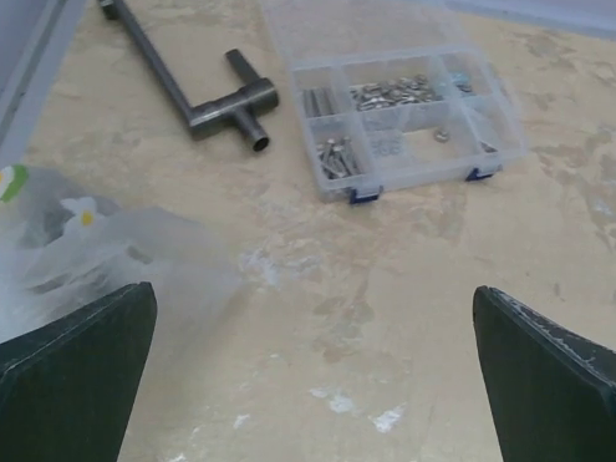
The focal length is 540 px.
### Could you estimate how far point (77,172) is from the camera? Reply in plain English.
In camera coordinates, point (77,172) has a depth of 46.2 cm.

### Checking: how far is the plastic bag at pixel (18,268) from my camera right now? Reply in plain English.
The depth at the plastic bag at pixel (18,268) is 33.0 cm.

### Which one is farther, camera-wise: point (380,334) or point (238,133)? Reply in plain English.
Between point (380,334) and point (238,133), the one lying at greater depth is point (238,133).

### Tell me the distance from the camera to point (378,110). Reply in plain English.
Point (378,110) is at a depth of 48.4 cm.

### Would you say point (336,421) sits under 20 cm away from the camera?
No.

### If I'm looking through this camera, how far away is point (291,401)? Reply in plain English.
The camera is separated from point (291,401) by 39.8 cm.

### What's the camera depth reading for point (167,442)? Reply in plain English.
From where the picture was taken, point (167,442) is about 37.9 cm away.

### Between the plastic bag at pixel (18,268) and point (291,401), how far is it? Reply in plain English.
The estimated distance from the plastic bag at pixel (18,268) to point (291,401) is 20.3 cm.

